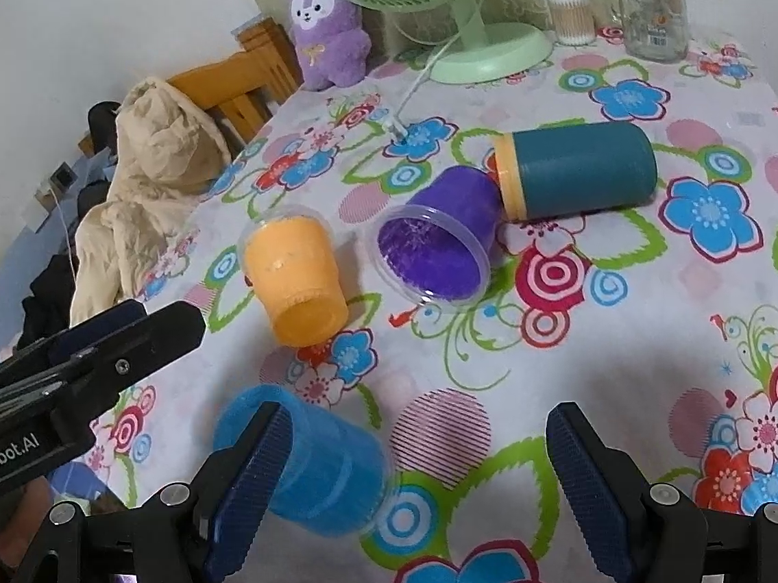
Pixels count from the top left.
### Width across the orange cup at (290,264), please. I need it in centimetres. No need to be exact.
Around 6 centimetres, I'd say.

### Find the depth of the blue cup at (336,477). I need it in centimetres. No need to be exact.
That's 18 centimetres.

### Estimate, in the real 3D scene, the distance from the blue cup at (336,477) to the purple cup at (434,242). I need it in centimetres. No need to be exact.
Close to 18 centimetres.

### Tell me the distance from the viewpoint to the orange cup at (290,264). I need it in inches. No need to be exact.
Approximately 10 inches.

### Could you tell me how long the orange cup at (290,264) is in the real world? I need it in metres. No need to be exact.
Best guess, 0.10 metres.

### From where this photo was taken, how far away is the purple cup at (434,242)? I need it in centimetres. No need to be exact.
Close to 30 centimetres.

